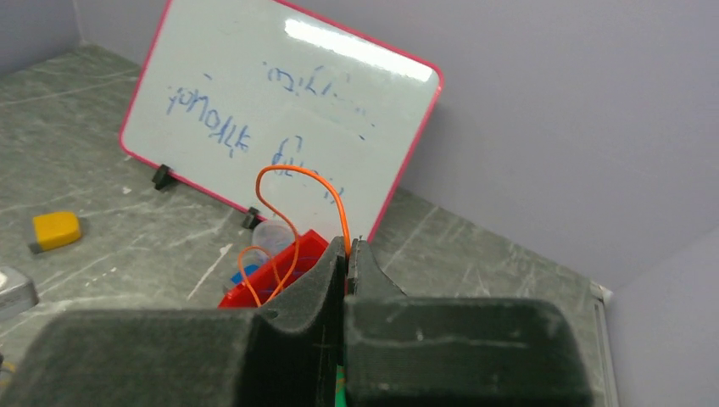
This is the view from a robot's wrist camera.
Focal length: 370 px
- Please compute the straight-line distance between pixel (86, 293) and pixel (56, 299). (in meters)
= 0.029
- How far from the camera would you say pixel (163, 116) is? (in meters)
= 0.549
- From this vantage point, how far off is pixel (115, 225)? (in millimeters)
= 505
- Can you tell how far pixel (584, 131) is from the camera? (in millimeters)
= 548
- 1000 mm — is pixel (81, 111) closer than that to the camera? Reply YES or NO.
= YES
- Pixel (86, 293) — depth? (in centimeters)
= 43.7
